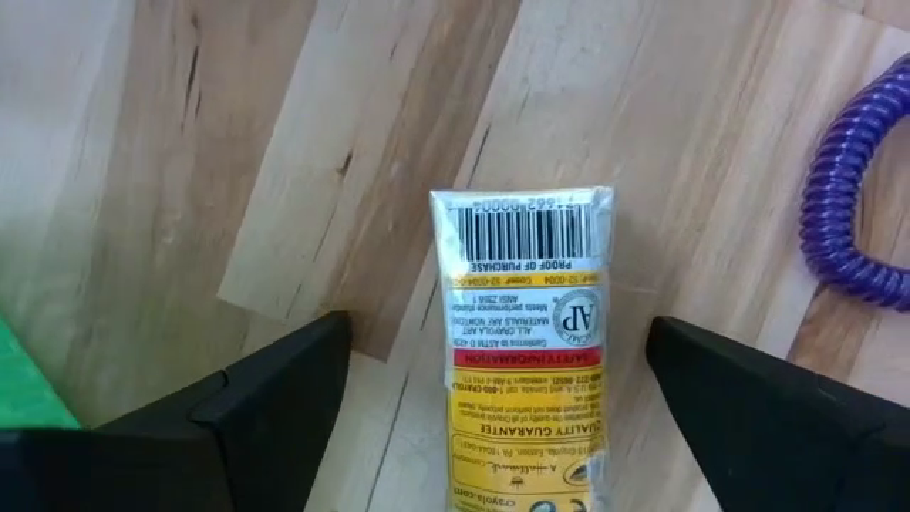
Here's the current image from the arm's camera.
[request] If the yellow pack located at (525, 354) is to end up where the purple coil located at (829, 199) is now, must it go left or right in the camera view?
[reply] Right.
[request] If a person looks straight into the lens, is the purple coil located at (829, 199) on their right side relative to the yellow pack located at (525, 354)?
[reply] No.
